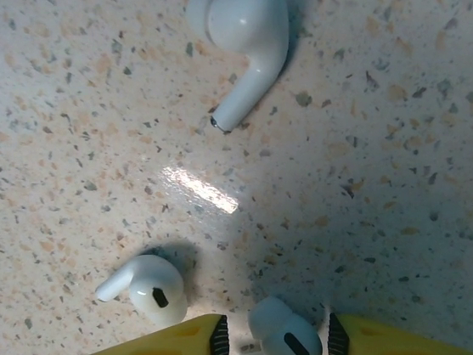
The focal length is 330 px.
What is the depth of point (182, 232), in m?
0.10
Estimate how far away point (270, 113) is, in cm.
8.1
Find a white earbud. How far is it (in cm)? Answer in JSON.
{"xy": [154, 280], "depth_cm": 9.1}
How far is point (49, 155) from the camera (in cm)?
10.2
